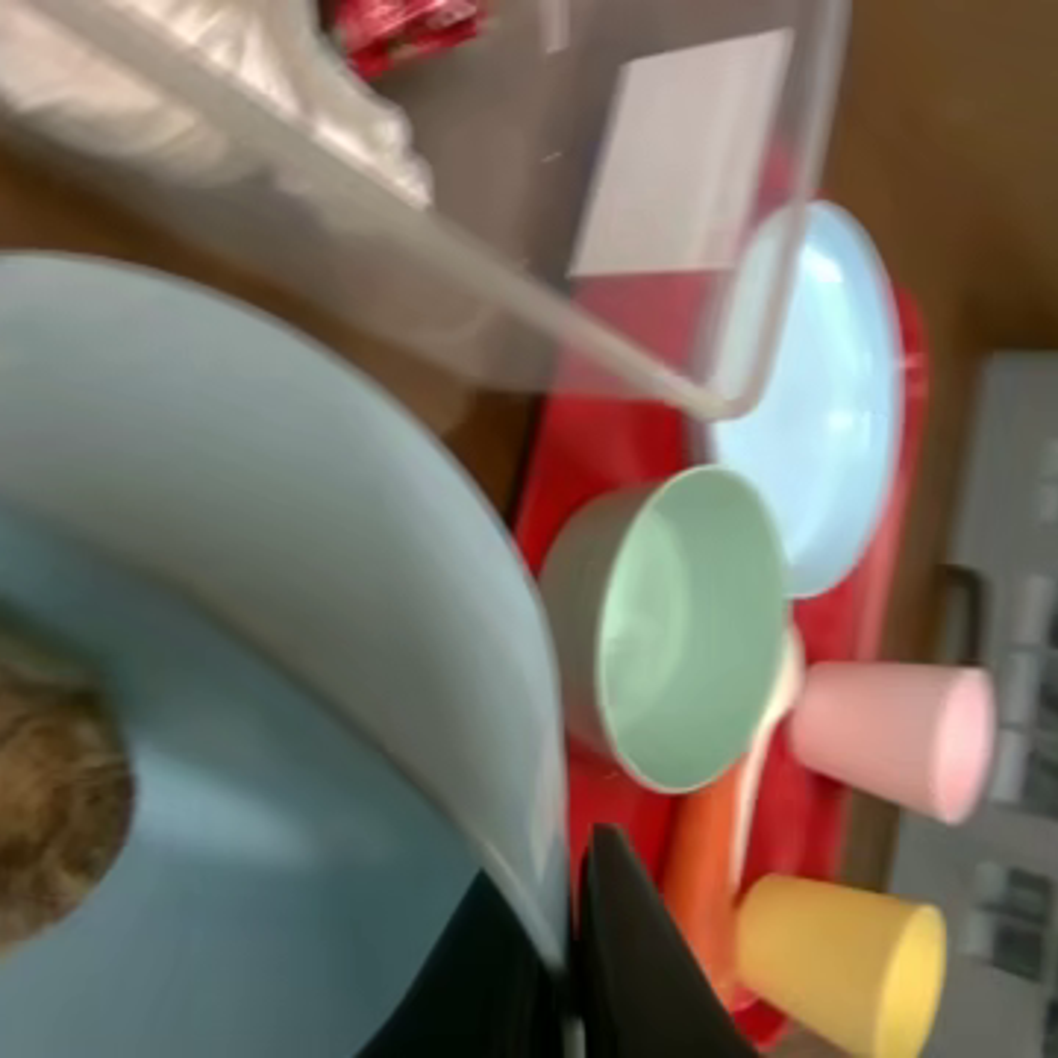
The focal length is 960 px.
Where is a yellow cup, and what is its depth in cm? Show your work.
Location: (841, 950)
Endpoints: (740, 948), (942, 988)
Size in pixels = sqrt((942 - 740)**2 + (988 - 948)**2) = 206 px
Physical size ~ 9.7 cm
Depth = focal length * physical size / size in pixels = 960 * 9.7 / 206 = 45.2 cm
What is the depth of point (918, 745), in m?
0.438
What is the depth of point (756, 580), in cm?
39.6
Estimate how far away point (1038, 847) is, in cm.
58.2
